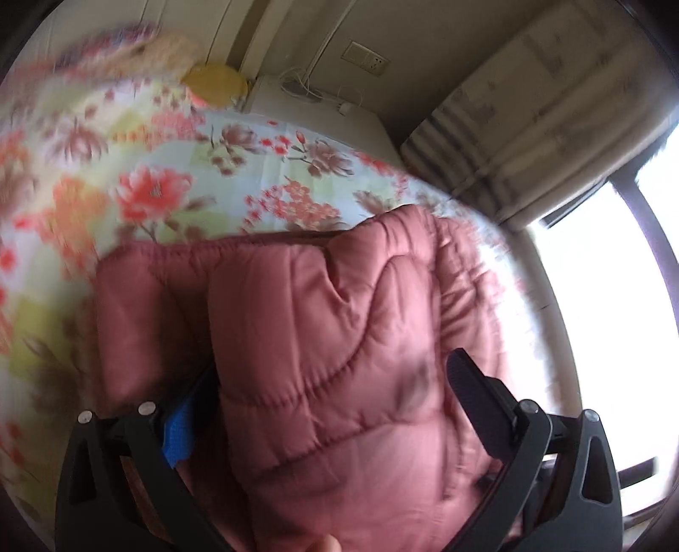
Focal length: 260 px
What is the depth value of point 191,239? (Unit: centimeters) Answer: 18.7
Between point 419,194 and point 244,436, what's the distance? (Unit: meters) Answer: 0.431
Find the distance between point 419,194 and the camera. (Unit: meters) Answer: 0.415
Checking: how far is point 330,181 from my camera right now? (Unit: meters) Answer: 0.308
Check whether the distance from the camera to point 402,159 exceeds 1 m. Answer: no
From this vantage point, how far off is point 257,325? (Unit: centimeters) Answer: 7.7
